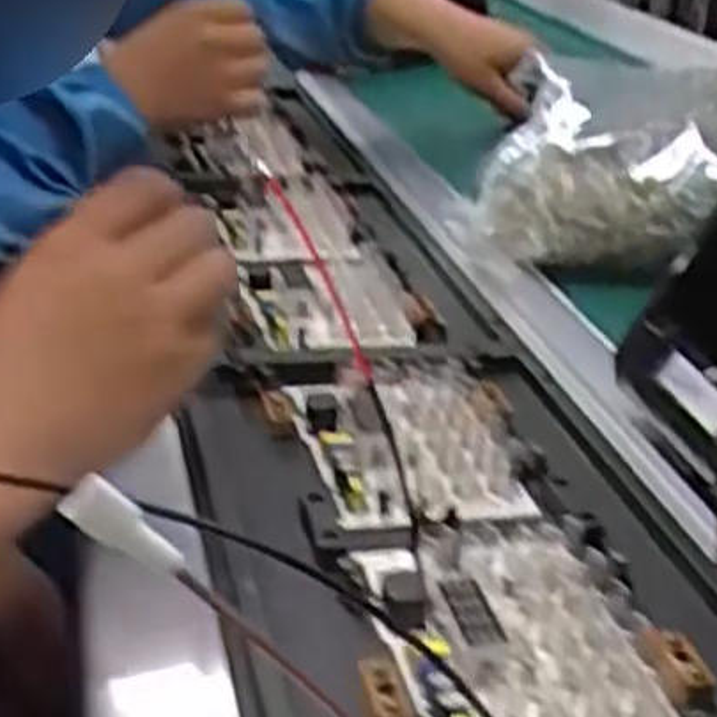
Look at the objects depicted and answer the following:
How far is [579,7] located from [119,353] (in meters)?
0.954

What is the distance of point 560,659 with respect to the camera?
1.435ft

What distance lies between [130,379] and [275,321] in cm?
24.3

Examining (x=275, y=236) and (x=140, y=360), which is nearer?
(x=140, y=360)

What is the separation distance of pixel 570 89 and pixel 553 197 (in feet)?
0.242

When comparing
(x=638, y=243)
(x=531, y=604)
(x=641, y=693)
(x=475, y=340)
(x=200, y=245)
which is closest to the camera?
(x=641, y=693)

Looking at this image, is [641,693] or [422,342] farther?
[422,342]

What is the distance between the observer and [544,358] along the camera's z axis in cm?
68.7

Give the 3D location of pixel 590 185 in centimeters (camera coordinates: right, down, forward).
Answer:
(15.4, -11.4, 80.6)

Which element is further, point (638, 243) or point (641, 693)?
point (638, 243)

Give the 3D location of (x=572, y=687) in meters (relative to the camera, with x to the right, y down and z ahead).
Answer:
(0.076, 0.116, 0.418)

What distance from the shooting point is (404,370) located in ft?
2.082

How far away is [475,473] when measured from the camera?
564 mm

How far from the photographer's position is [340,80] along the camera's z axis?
48.68 inches

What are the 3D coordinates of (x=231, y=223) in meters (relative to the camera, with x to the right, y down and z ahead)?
(-0.089, -0.094, 0.861)

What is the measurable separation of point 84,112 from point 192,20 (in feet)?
0.367

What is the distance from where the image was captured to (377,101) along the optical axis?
49.99 inches

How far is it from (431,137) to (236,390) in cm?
69.4

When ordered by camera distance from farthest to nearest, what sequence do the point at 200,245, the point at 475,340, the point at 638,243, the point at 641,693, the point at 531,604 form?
the point at 638,243 → the point at 475,340 → the point at 200,245 → the point at 531,604 → the point at 641,693

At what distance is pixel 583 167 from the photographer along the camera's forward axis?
79.9 cm

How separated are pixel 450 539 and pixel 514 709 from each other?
0.100 metres

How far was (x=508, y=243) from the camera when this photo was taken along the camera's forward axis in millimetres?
800

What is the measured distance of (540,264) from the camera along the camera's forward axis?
2.611 feet
